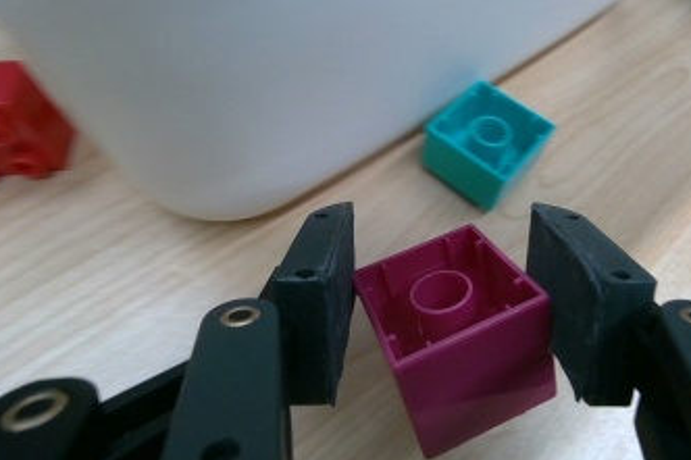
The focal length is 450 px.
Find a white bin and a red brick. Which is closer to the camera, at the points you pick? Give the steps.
White bin: at (269, 67), depth ≈ 10.0 cm
Red brick: at (5, 121), depth ≈ 13.3 cm
Depths: 10.0 < 13.3
Closer to the camera: white bin
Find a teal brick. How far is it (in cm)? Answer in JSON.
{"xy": [488, 142], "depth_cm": 14.7}
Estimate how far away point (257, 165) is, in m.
0.121
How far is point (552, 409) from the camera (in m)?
0.127
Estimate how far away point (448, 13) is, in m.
0.127
